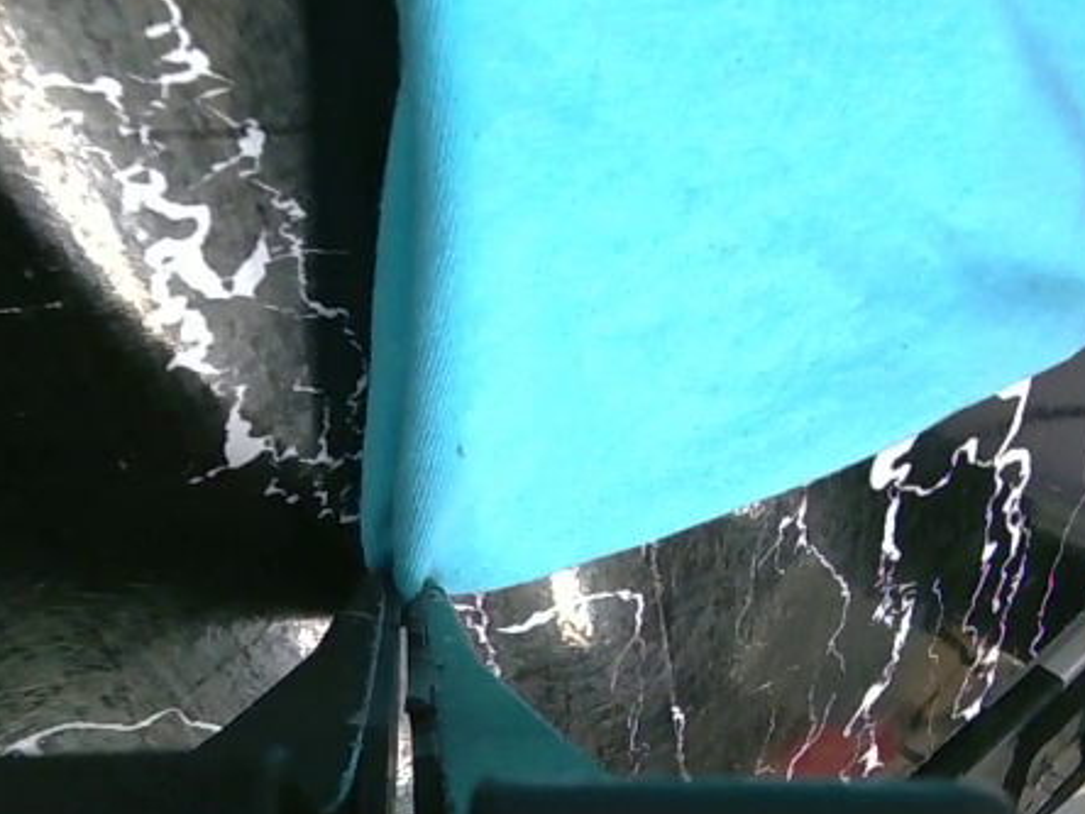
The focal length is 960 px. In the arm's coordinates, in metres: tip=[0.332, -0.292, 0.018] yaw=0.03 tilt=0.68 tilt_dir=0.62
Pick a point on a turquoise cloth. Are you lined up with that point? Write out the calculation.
Turquoise cloth: pixel (770, 169)
Spot straight below the gripper: (387, 584)
Gap right in the picture ≈ 0.061 m
Gap up in the picture ≈ 0.061 m
Picture right, in the arm's axes = (cos(yaw), sin(yaw)) = (cos(0.03), sin(0.03)) = (1.000, 0.030)
Picture up, in the arm's axes = (-sin(yaw), cos(yaw)) = (-0.030, 1.000)
Move = gap right · picture right + gap up · picture up = 0.061 · (1.000, 0.030) + 0.061 · (-0.030, 1.000) = (0.059, 0.063) m
Goal = tip + move = (0.332, -0.292) + (0.059, 0.063) = (0.391, -0.229) m
Distance to move = √(0.059² + 0.063²) = 0.086 m
Lined up (within 0.02 m)? 0.086 ≥ 0.02, so no
